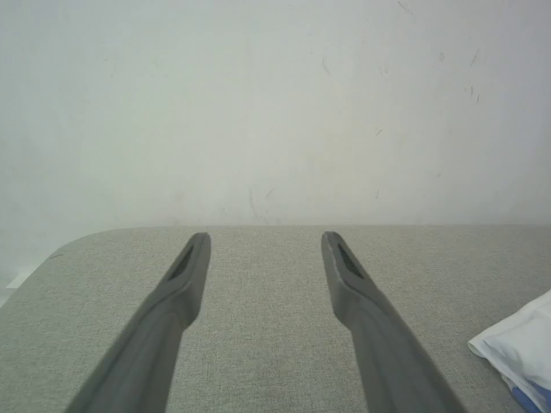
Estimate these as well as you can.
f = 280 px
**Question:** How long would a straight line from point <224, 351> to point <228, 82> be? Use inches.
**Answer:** Around 15.2 inches.

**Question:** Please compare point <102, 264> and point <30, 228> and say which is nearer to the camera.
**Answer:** Point <102, 264>.

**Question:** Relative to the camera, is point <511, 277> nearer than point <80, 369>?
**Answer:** No.

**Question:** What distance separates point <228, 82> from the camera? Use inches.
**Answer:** Around 17.7 inches.

